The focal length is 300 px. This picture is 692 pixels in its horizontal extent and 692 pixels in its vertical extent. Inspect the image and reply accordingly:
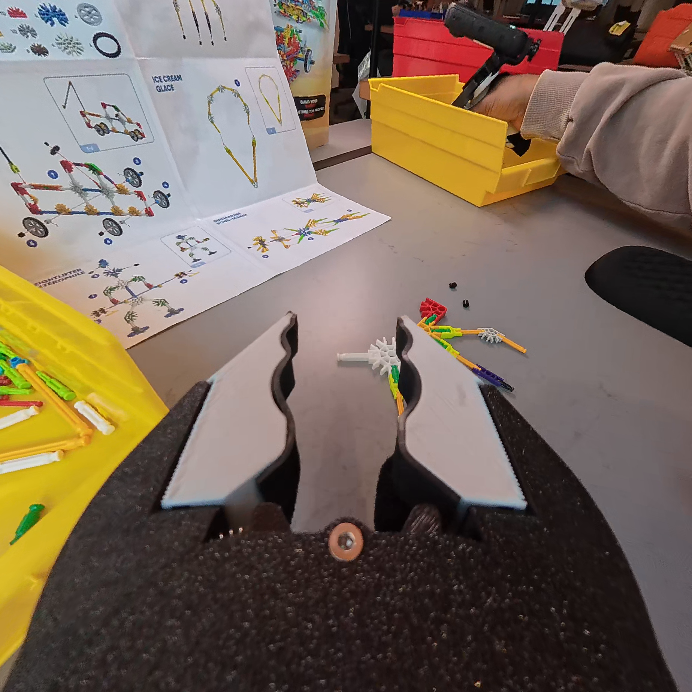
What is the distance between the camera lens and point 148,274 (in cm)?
30.1

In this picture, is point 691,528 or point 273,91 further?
point 273,91

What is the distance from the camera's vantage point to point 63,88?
0.260 meters

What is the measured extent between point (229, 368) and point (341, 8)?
432.4 centimetres

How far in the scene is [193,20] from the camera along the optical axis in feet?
1.013

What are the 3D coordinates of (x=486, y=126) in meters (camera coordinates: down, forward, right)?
(-0.269, 0.373, 0.172)

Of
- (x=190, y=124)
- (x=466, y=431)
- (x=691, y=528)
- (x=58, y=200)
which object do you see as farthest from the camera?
(x=190, y=124)

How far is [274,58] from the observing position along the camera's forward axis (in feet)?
1.271

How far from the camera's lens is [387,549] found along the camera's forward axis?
5.1 centimetres

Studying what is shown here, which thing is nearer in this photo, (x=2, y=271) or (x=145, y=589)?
(x=145, y=589)

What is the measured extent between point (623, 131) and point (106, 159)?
1.839ft

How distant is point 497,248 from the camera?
36.4 cm

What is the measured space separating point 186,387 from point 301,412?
0.277 feet

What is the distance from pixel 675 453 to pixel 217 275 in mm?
391

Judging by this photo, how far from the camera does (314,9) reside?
17.34 inches

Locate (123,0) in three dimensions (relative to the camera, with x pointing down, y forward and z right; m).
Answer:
(-0.296, 0.267, -0.190)

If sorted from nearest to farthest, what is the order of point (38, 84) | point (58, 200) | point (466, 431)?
point (466, 431), point (38, 84), point (58, 200)

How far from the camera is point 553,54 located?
0.625m

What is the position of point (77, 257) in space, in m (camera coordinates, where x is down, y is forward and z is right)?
(-0.087, 0.306, -0.266)

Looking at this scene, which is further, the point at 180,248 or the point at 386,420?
the point at 180,248

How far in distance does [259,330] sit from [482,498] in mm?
225

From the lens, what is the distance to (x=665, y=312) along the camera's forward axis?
0.271 meters

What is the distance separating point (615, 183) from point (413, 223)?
257 millimetres
